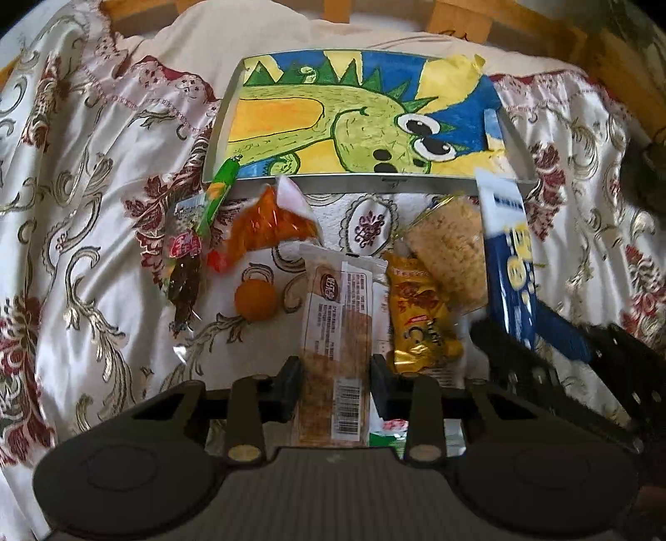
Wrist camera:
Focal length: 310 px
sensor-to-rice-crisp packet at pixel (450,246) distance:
25 centimetres
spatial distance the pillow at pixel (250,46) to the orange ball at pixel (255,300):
39 centimetres
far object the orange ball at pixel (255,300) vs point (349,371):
the orange ball at pixel (255,300)
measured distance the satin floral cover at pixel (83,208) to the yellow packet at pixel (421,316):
32 centimetres
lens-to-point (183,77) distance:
31 centimetres
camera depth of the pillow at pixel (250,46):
34 centimetres
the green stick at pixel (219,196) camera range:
25 centimetres
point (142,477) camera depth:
4 centimetres
